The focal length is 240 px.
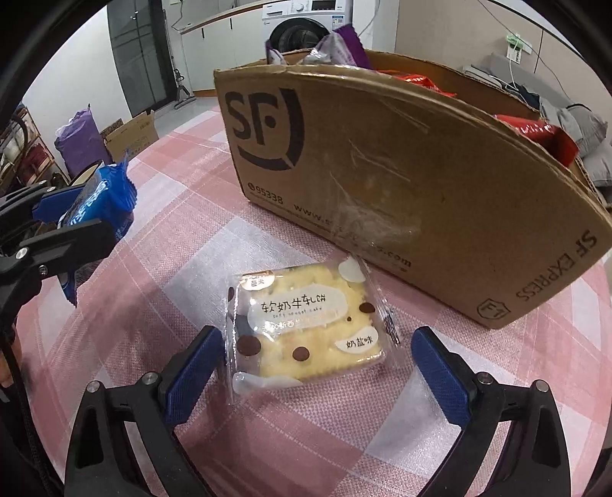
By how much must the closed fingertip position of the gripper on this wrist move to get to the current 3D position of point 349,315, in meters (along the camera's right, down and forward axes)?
(0.015, -0.011, -0.016)

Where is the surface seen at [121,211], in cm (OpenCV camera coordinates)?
(-10.7, -2.9, 9.2)

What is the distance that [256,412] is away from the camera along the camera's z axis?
0.10m

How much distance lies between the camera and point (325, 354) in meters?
0.10

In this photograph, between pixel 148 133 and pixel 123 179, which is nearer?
pixel 123 179

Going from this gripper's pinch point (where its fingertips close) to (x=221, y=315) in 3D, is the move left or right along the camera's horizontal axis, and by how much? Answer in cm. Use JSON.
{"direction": "left", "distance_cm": 5.8}

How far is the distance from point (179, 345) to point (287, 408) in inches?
3.00

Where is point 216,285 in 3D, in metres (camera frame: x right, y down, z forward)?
(-0.065, 0.014, 0.141)

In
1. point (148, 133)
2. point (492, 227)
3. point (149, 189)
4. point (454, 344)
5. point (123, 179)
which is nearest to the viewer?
point (492, 227)

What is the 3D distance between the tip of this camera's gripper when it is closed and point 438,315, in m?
0.07

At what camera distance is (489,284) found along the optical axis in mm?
94

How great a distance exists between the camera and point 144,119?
986 mm

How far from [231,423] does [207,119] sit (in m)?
0.44

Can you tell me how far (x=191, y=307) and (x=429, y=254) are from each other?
0.14m

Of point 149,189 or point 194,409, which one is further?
point 149,189

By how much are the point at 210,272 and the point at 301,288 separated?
6.8cm

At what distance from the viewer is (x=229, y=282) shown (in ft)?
0.46

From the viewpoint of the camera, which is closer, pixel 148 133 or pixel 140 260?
pixel 140 260

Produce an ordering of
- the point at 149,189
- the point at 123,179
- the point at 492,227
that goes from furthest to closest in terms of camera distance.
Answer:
the point at 149,189, the point at 123,179, the point at 492,227

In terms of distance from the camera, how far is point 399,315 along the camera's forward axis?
130 mm

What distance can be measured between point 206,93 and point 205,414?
289.2 centimetres

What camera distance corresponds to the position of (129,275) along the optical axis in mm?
146

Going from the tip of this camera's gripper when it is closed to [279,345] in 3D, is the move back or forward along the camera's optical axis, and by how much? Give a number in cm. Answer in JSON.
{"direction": "back", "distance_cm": 2.6}

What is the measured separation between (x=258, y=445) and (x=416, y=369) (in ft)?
0.30

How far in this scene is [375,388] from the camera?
10.7 cm

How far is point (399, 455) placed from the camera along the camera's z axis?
0.09 metres

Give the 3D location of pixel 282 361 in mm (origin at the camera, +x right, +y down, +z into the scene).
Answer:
(-16, 44, 99)
